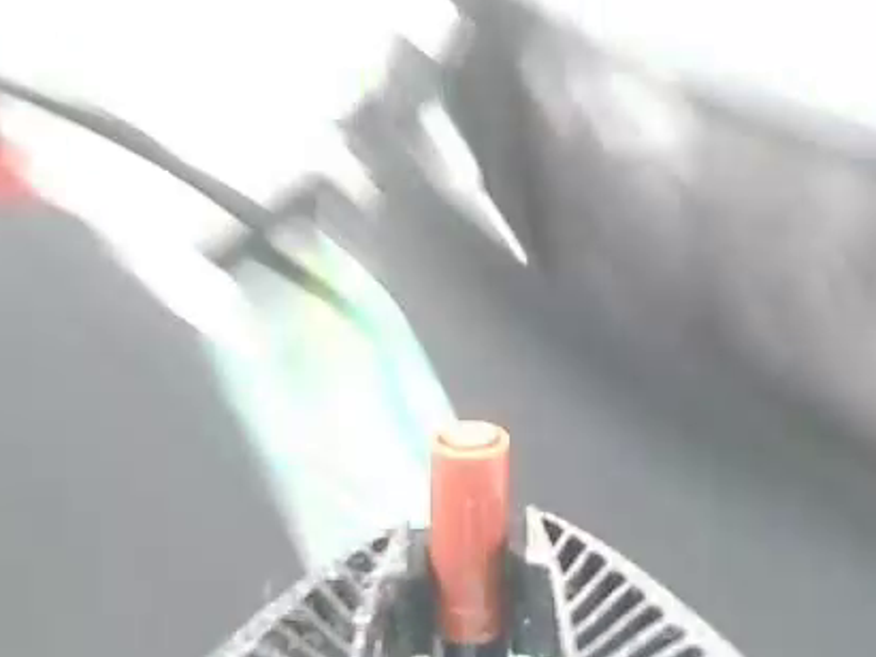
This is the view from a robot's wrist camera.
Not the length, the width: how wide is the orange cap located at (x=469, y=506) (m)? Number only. 0.010
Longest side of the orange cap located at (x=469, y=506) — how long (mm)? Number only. 29
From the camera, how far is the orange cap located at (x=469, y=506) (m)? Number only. 0.124
